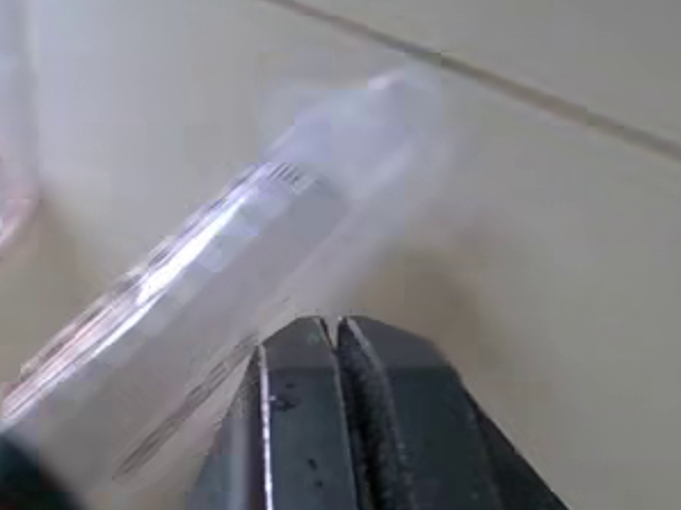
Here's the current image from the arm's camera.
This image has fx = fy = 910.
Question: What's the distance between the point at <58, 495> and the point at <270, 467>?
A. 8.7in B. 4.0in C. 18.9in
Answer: B. 4.0in

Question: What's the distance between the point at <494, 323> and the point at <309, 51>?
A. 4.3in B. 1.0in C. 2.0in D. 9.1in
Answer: A. 4.3in

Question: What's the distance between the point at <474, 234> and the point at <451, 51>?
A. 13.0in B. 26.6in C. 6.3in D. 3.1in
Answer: D. 3.1in

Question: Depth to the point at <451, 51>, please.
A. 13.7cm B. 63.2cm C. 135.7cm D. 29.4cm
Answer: D. 29.4cm

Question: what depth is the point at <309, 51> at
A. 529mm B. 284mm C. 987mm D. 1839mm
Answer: B. 284mm

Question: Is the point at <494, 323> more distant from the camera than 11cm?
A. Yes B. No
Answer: A. Yes

